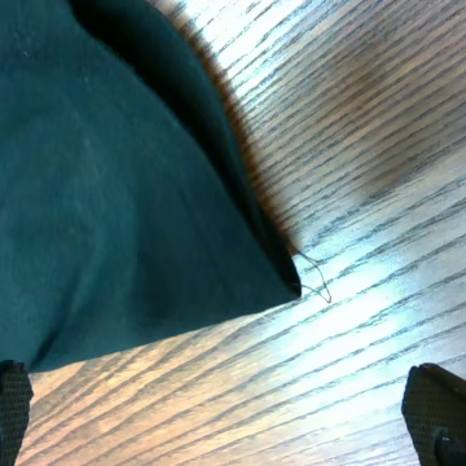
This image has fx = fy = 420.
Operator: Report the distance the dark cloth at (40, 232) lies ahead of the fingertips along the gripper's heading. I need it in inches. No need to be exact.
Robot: 3 in along the approach axis.
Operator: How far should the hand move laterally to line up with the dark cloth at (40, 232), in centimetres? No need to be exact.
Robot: About 7 cm left, I think.
